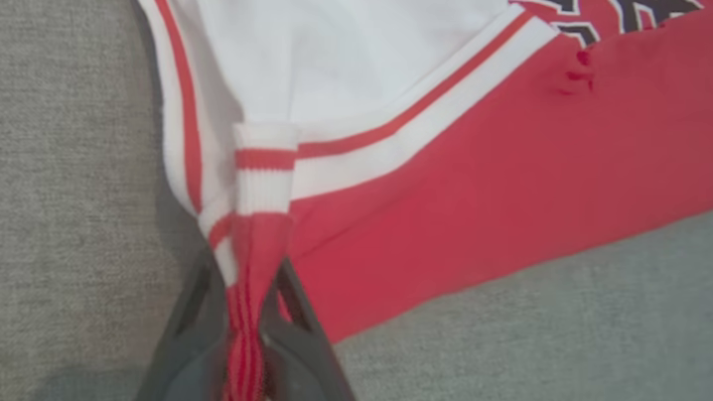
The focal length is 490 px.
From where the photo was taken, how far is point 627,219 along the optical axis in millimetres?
207

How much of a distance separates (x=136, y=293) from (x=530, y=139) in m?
0.145

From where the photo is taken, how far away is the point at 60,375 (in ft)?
0.338

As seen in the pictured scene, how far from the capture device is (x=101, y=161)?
118 millimetres

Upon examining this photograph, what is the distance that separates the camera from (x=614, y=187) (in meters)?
0.208

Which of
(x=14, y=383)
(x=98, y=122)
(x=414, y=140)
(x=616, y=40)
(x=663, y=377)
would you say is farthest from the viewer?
(x=616, y=40)

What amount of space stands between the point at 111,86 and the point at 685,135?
0.767 ft

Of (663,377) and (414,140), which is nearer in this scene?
(414,140)

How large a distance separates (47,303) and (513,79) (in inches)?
6.38

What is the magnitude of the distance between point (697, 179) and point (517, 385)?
13.0 centimetres

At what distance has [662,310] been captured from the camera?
211 mm

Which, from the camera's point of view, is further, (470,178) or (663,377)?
(663,377)

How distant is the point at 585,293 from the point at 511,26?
0.320 feet

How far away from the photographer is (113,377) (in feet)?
0.357

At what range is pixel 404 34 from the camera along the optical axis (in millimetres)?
163

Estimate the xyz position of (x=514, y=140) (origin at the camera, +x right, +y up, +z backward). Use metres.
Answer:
(0.054, 0.021, -0.186)

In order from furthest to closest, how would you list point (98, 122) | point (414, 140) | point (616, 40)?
1. point (616, 40)
2. point (414, 140)
3. point (98, 122)

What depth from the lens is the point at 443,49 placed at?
0.554 ft

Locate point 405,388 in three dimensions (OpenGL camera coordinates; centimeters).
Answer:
(1.4, -5.5, -14.9)

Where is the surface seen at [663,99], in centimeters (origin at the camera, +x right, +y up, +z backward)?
(13.0, 4.3, -23.7)

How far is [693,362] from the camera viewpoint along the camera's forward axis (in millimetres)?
214

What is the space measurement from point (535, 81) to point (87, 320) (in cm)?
17.2

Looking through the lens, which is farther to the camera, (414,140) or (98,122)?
(414,140)
